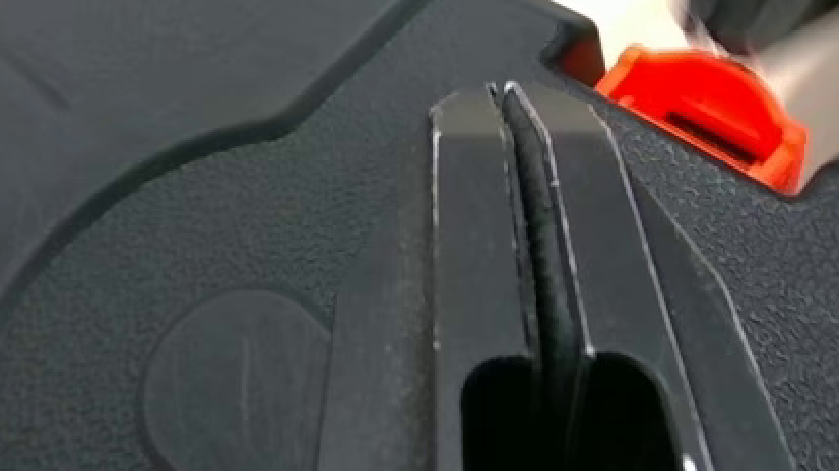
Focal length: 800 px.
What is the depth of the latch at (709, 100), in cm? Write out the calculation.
True size ≈ 3.3 cm
Edges: (621, 52), (805, 152)
Size in the image = √((805 - 621)² + (152 - 52)²) = 209 px
Distance from the camera = focal length × true size / size in the image = 800 × 3.3 / 209 = 12.6 cm
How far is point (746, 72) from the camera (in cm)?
12.4
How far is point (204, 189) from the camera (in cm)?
11.7
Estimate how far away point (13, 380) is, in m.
0.102
